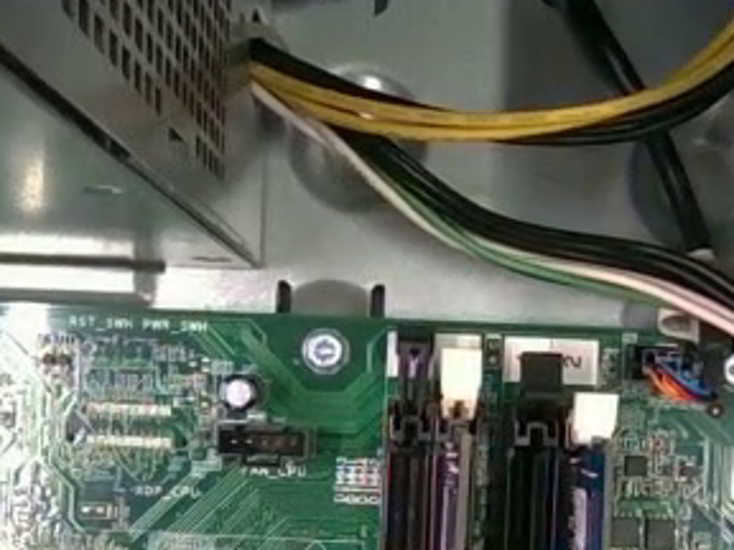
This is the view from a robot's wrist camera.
How much depth separates pixel (44, 133) from pixel (26, 383)?
1. 8.9 centimeters
2. 17.6 centimeters
3. 4.5 centimeters
1
What's the distance from my viewpoint to pixel (286, 34)?
1. 40.0 centimeters
2. 19.6 centimeters
2
i need the depth for pixel (633, 345)
1. 12.2 centimeters
2. 8.5 centimeters
3. 25.1 centimeters
4. 17.5 centimeters
4
